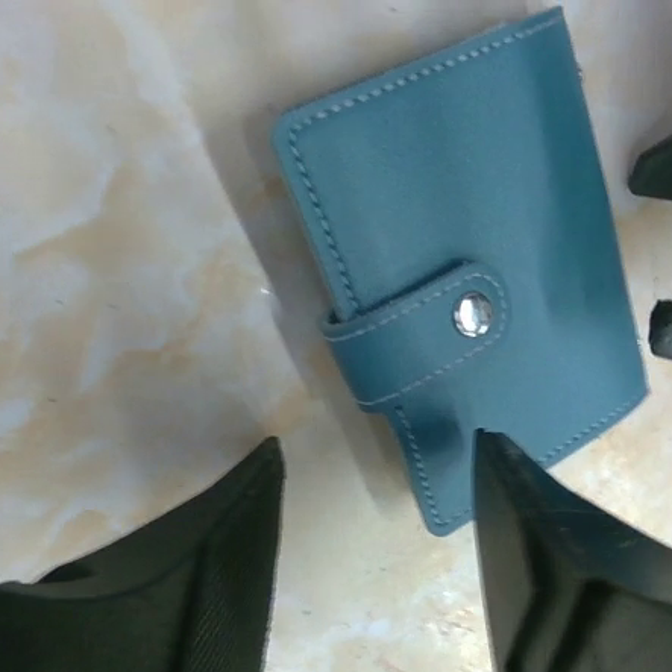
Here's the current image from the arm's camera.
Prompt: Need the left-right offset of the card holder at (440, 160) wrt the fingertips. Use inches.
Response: Right by 0.4 inches.

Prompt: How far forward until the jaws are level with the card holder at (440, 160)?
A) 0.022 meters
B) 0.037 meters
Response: B

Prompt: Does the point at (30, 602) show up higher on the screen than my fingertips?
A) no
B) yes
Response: A

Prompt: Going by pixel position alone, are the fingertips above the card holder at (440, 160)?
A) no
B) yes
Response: A

